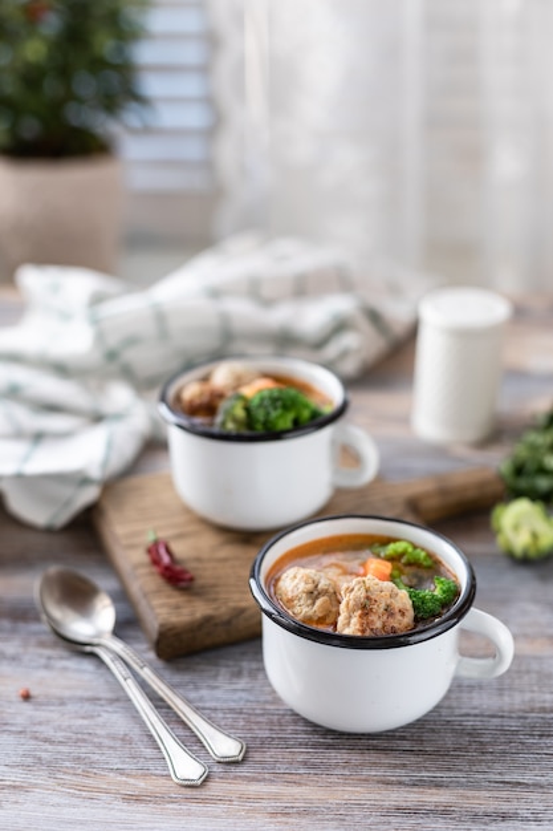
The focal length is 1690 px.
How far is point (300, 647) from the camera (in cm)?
76.7
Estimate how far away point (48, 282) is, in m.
1.21
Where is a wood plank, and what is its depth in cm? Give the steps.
Location: (236, 551)
Opposite edges: (121, 579), (499, 483)
Size in the image = √((499 − 121)² + (579 − 483)²) = 390 px
Real size ≈ 21.6 cm
Depth = focal length × real size ÷ size in the image = 1690 × 21.6 ÷ 390 = 93.6 cm
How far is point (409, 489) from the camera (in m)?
0.99
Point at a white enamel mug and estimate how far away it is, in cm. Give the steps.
Location: (371, 661)
Opposite edges: (263, 637), (512, 648)
Size in the image = √((512 − 263)² + (648 − 637)²) = 249 px
Real size ≈ 11.5 cm
Depth = focal length × real size ÷ size in the image = 1690 × 11.5 ÷ 249 = 78.1 cm
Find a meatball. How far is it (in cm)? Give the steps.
Location: (374, 608)
Opposite edges: (340, 605), (411, 611)
Size in the image = √((411 − 340)² + (611 − 605)²) = 71 px
Real size ≈ 3.3 cm
Depth = focal length × real size ÷ size in the image = 1690 × 3.3 ÷ 71 = 78.5 cm
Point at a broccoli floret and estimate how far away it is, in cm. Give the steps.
Location: (280, 409)
Opposite edges: (248, 412), (321, 410)
Size in the image = √((321 − 248)² + (412 − 410)²) = 73 px
Real size ≈ 4.0 cm
Depth = focal length × real size ÷ size in the image = 1690 × 4.0 ÷ 73 = 92.6 cm
